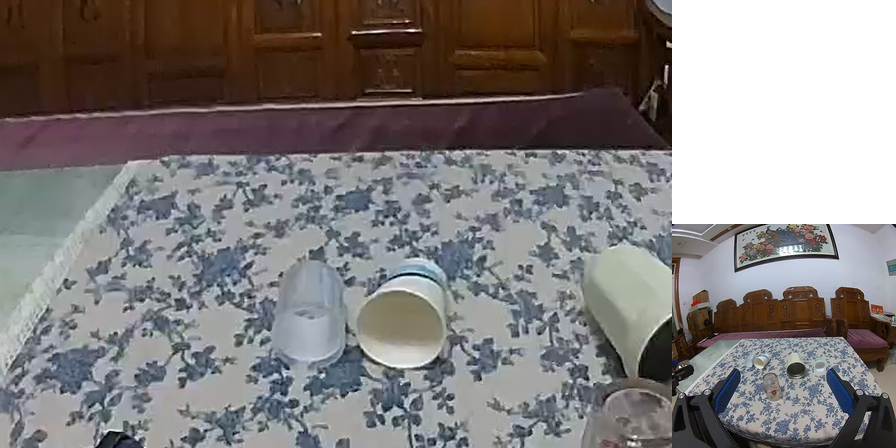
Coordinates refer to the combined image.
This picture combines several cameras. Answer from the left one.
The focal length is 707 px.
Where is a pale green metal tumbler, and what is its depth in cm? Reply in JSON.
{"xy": [658, 319], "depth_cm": 47.1}
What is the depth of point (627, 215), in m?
0.79
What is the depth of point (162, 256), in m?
0.70
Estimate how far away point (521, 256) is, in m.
0.70
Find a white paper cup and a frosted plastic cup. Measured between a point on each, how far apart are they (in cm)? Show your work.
White paper cup: pixel (403, 314), depth ≈ 54.0 cm
Frosted plastic cup: pixel (309, 314), depth ≈ 53.8 cm
Gap across the image ≈ 7.4 cm
Depth gap = 54.0 − 53.8 = 0.2 cm
Total distance = √(gap across the image² + depth gap²) = √(7.4² + 0.2²) = 7.4 cm
